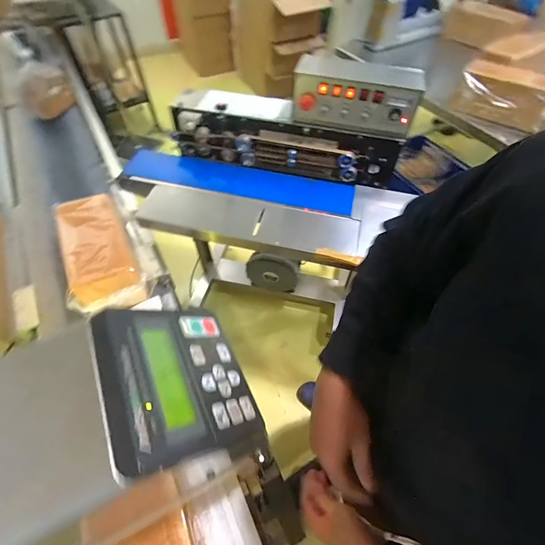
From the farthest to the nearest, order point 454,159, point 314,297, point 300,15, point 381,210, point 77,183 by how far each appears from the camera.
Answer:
point 300,15, point 454,159, point 314,297, point 77,183, point 381,210

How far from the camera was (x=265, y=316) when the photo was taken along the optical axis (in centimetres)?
154.8

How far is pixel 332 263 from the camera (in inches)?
32.49

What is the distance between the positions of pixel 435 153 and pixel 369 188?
1231 mm

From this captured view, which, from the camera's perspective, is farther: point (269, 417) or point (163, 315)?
point (269, 417)

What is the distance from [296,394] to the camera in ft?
4.41

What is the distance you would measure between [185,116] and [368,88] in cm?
53.7

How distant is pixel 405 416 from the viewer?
13.52 inches

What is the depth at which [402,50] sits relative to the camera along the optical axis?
1.37 metres

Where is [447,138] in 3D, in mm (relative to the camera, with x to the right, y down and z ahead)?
(1196, -912, 2108)

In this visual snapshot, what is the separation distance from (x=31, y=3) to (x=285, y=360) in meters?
2.24

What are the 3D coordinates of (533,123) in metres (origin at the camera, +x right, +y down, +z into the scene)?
(0.817, -0.465, 0.966)

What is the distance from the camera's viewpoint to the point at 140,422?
0.796ft

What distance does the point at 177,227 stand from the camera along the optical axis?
886 millimetres

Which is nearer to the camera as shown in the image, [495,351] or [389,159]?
[495,351]

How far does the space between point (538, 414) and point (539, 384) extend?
0.094 feet

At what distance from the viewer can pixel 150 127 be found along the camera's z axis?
2358mm

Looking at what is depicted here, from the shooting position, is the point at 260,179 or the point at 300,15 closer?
the point at 260,179

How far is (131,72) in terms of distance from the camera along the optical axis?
86.38 inches

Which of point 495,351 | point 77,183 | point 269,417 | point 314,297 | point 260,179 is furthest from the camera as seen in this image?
point 314,297

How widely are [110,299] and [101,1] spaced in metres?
1.94

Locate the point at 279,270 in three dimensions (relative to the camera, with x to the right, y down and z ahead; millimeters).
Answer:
(31, -11, 1367)

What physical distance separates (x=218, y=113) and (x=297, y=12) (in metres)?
1.64
